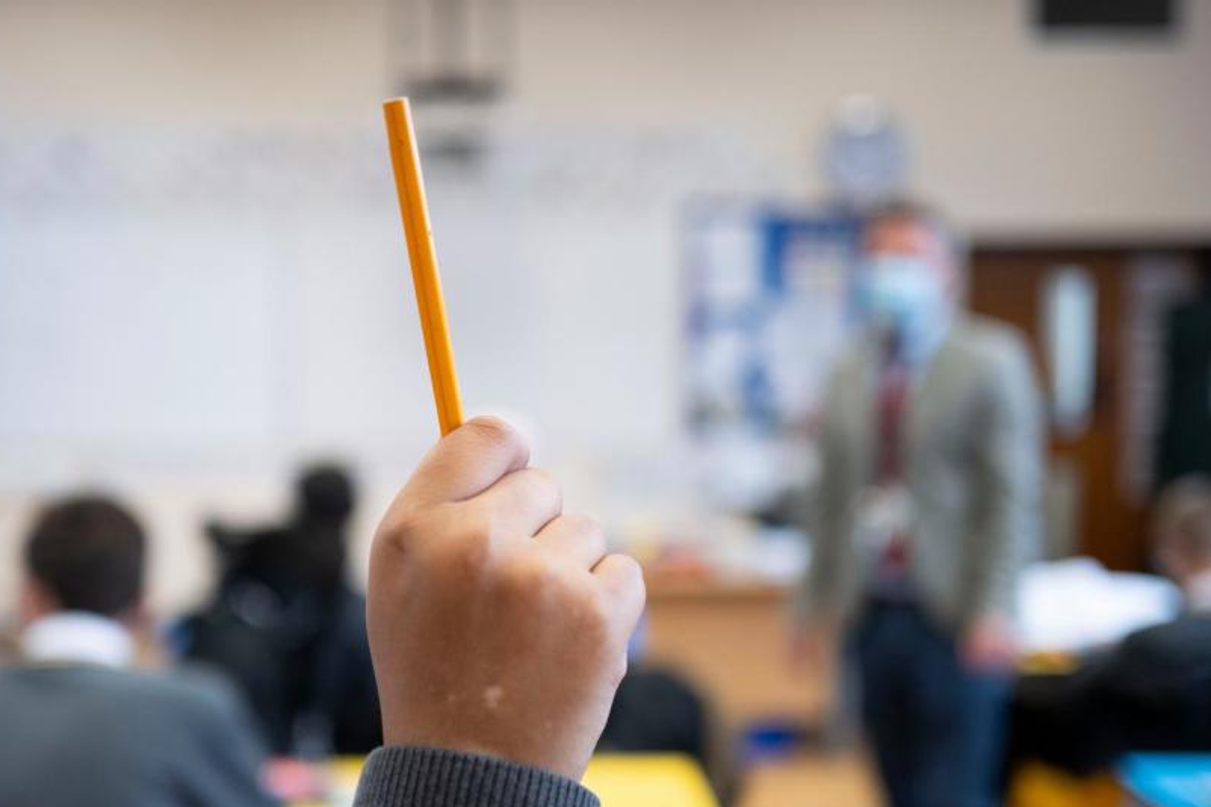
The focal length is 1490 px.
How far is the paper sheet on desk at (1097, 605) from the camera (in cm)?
350.6
